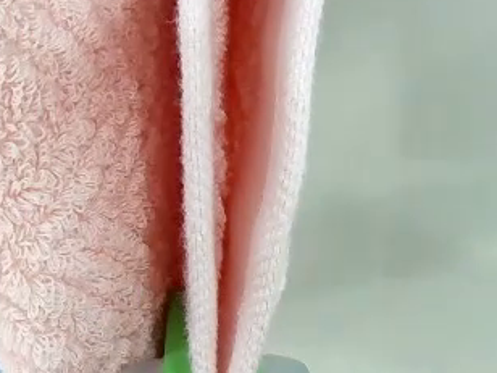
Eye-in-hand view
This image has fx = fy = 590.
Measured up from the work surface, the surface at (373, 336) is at 0 millimeters.
